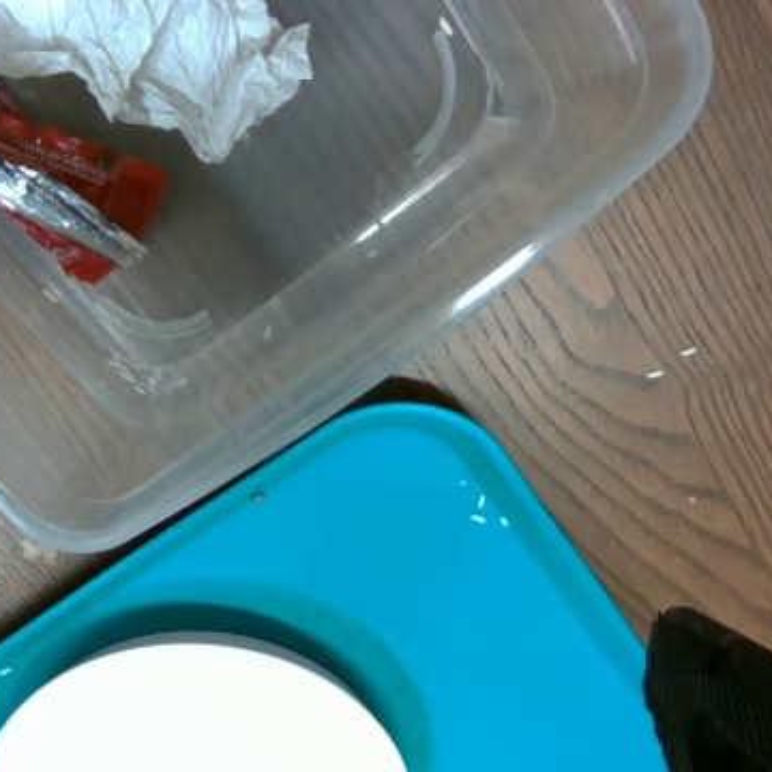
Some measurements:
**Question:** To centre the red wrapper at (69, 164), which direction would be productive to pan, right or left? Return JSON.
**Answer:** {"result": "left"}

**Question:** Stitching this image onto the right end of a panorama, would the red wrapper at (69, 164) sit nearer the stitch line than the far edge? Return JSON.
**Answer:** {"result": "yes"}

